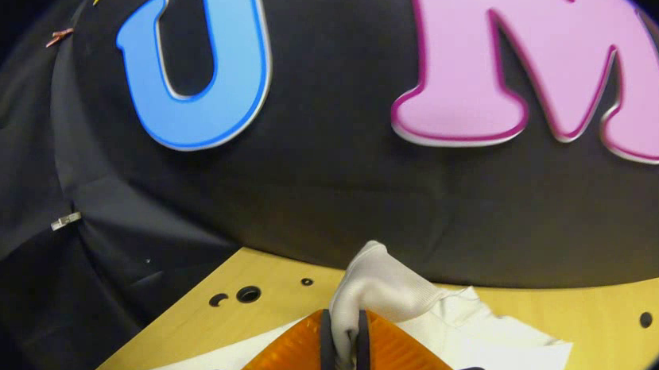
Camera distance of the point at (342, 87), in centimetres? A rough figure will do. Reply in plain English. Somewhere near 23 cm.
Let me know the depth of the point at (187, 347). In centimetres, please. A rough figure will do. Reply in plain English. Looks like 34 cm.
What's the depth of the point at (489, 246) in this frame, in centimetres? A rough figure will do. Reply in plain English. Roughly 31 cm.
How far are the point at (471, 305) and the point at (482, 261) from each other, in centimetres? A rough figure will do. Reply in plain English. It comes to 8 cm.
How far from the camera would you say the point at (183, 347) is, in centimetres? A rough figure will do. Reply in plain English. 34 cm or so.
the point at (246, 104) or the point at (482, 261) nearer to camera
Reply in plain English. The point at (246, 104) is the nearer one.
distance from the point at (342, 87) to the point at (246, 104), in centimetres? A rough figure will do. Reply in plain English. 11 cm
how far is the point at (183, 347) from the point at (187, 347) in real life
In centimetres, please. A rough figure will do. Reply in plain English. That's roughly 1 cm.
